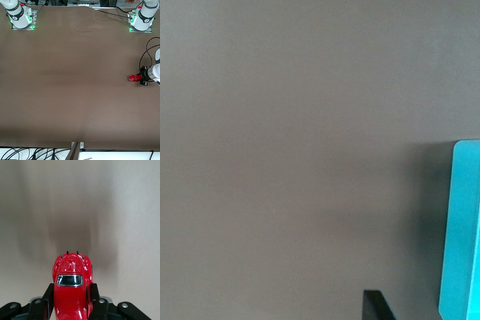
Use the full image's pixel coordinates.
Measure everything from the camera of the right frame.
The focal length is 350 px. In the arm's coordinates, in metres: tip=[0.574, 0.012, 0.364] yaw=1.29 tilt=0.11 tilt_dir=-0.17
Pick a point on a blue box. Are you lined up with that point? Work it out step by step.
Blue box: pixel (467, 241)
Where the gripper would land: (273, 153)
Gap right in the image ~ 0.265 m
Gap up in the image ~ -0.112 m
Image right, in the arm's axes = (cos(yaw), sin(yaw)) = (cos(1.29), sin(1.29)) = (0.277, 0.961)
Image up, in the arm's axes = (-sin(yaw), cos(yaw)) = (-0.961, 0.277)
Move = gap right * image right + gap up * image up = 0.265 * (0.277, 0.961) + (-0.112) * (-0.961, 0.277) = (0.181, 0.224) m
Goal = tip + move = (0.574, 0.012) + (0.181, 0.224) = (0.755, 0.236) m
Length of the move = sqrt(0.181**2 + 0.224**2) = 0.288 m
Lined up (within 0.02 m)? 0.288 >= 0.02, so no
